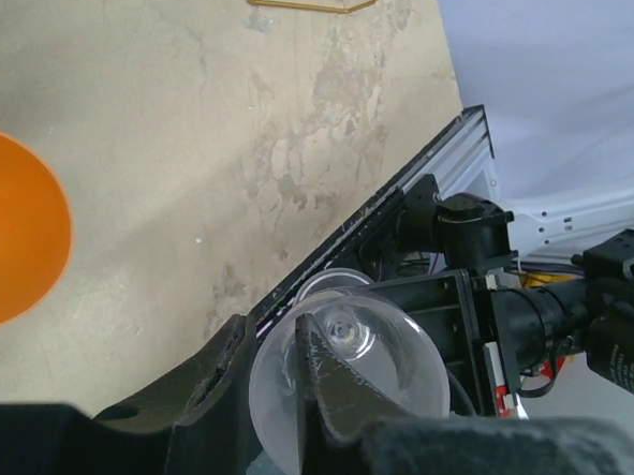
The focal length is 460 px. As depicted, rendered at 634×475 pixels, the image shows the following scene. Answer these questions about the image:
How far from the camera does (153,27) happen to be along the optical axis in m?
0.387

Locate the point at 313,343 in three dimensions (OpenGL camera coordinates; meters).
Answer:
(-0.001, -0.026, -0.112)

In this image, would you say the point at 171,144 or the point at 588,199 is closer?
the point at 171,144

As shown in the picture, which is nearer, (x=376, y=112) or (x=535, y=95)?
(x=376, y=112)

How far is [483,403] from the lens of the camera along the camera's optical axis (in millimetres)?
307

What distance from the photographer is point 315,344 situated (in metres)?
0.111

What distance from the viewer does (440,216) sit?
56.7 centimetres

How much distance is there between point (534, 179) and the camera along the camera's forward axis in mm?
818

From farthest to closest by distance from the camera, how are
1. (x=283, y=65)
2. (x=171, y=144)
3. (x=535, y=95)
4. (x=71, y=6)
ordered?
(x=535, y=95) > (x=283, y=65) > (x=171, y=144) > (x=71, y=6)

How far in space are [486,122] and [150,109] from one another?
611 millimetres

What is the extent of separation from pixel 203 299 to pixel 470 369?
0.815 feet

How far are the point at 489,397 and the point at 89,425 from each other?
0.312 meters

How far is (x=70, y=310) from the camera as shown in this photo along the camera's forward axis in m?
0.350

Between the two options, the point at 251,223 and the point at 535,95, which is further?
the point at 535,95

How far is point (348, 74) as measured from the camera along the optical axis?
1.850 ft

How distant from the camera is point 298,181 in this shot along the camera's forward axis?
518 mm

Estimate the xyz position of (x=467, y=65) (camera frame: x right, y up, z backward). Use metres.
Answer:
(0.243, 0.279, -0.761)

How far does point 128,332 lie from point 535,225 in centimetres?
43.6

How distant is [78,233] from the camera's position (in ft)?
1.156

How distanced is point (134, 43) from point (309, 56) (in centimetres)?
20.5

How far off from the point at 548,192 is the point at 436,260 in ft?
1.065

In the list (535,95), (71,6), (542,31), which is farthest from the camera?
(535,95)

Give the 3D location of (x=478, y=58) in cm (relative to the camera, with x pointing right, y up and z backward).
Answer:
(25.7, 28.5, -74.5)
